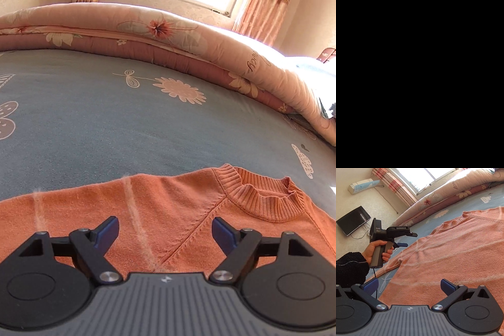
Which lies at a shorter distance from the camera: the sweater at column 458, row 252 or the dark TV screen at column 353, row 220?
It looks like the sweater is nearer.
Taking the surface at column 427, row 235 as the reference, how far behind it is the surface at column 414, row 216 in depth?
Approximately 54.5 centimeters.
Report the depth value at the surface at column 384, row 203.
Close to 238.0 centimeters.
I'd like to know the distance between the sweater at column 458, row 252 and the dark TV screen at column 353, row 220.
It comes to 209.2 centimeters.
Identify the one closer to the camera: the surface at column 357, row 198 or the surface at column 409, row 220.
The surface at column 409, row 220 is in front.
